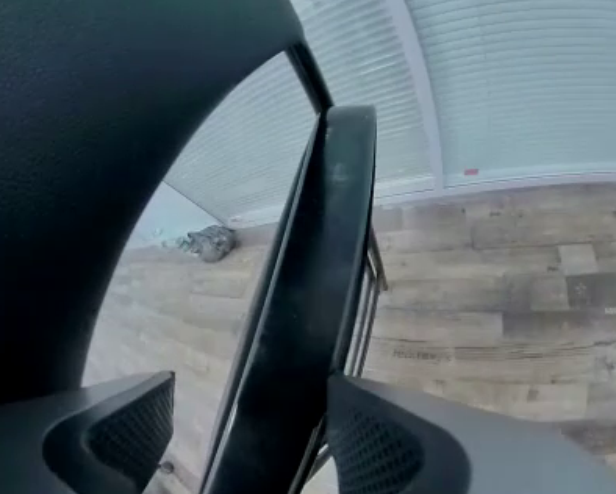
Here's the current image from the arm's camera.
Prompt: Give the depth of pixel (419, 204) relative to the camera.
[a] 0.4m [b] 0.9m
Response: [b]

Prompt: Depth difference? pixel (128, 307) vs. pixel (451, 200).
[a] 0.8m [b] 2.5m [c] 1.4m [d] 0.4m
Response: [a]

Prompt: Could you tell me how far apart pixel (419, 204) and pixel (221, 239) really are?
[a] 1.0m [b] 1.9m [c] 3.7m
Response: [a]

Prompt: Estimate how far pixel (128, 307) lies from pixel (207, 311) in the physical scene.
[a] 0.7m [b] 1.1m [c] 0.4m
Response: [b]

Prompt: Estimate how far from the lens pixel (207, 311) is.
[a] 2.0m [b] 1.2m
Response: [b]

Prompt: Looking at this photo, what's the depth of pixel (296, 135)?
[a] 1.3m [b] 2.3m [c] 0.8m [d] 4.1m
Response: [c]

